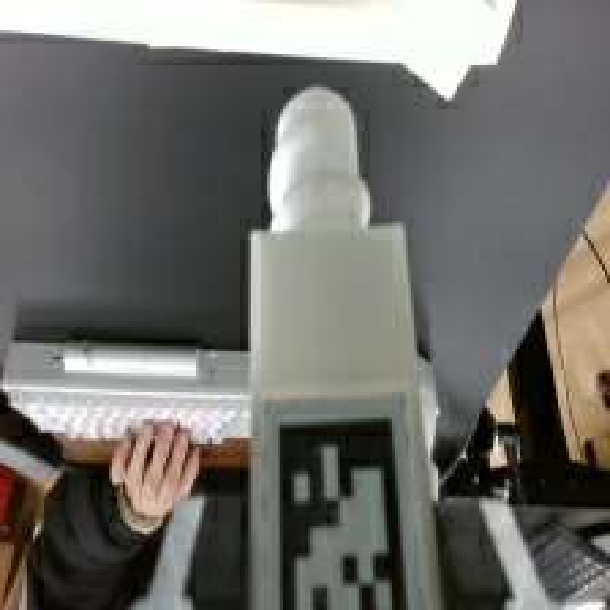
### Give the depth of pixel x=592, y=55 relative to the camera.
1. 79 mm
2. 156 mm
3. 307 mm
3

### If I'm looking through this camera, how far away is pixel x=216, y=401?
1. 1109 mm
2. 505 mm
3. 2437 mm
2

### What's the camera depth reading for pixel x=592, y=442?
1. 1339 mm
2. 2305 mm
2

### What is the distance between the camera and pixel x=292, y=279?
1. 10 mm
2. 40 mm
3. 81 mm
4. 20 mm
3

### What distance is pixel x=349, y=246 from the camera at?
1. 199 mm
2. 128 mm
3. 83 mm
3

